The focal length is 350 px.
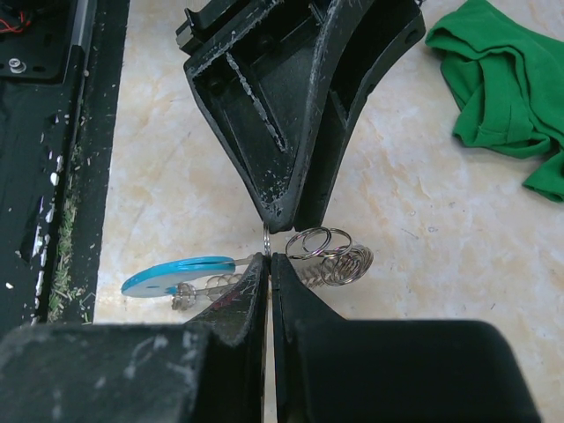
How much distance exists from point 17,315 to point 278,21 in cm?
29.0

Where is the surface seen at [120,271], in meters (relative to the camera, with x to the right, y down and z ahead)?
(-0.137, 0.049, 0.291)

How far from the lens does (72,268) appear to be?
0.979ft

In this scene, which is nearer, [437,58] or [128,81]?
[128,81]

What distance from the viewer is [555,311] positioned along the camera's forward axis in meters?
0.337

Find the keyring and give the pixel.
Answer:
[328, 254]

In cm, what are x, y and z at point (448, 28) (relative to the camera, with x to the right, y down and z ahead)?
(18.1, -20.2, 37.2)

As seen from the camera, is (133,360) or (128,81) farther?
(128,81)

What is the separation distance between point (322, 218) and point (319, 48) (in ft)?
0.261

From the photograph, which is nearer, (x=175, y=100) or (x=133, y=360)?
(x=133, y=360)

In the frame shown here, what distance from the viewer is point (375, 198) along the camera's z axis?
345 millimetres

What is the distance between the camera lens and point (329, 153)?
17.1 centimetres

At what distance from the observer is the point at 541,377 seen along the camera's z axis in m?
0.315

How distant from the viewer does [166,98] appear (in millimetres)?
346

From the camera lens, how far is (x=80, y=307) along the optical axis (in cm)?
28.9

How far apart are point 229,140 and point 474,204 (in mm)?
305

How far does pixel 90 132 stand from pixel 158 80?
0.086m

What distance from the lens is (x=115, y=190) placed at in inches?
12.24
